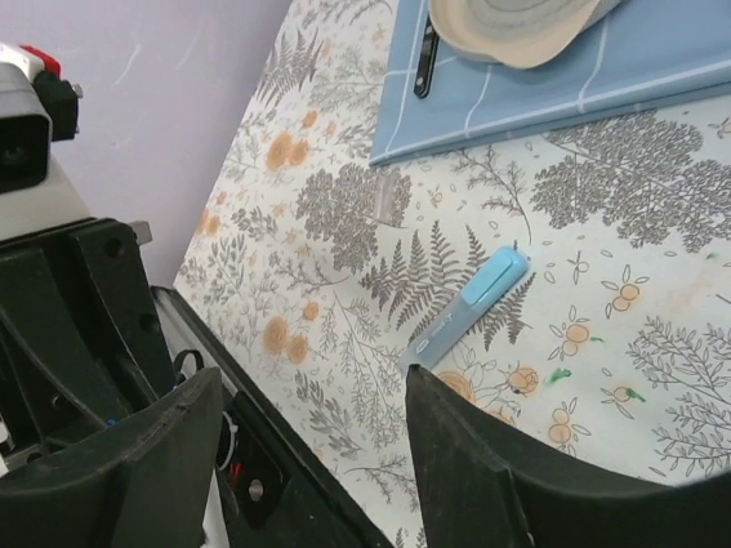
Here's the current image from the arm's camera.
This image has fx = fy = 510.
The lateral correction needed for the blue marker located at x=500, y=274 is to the right.
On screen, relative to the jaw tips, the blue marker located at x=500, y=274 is higher.
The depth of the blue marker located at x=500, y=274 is 331mm.
